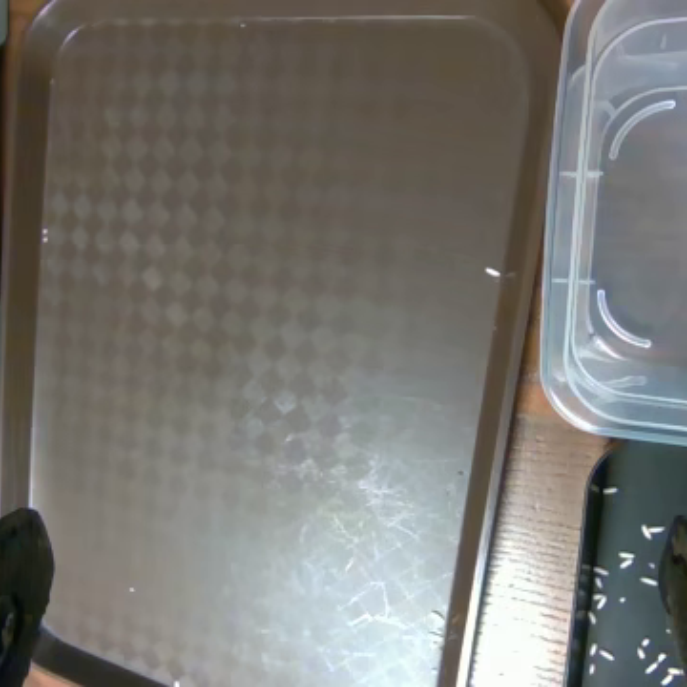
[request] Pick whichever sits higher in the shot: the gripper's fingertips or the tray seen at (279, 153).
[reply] The tray seen at (279, 153)
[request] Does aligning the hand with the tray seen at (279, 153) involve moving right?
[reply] No
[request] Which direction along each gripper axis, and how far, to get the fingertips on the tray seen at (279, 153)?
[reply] Left: 3.6 centimetres; up: 2.8 centimetres; forward: 25.1 centimetres
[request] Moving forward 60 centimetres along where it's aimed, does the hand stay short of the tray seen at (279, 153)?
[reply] No
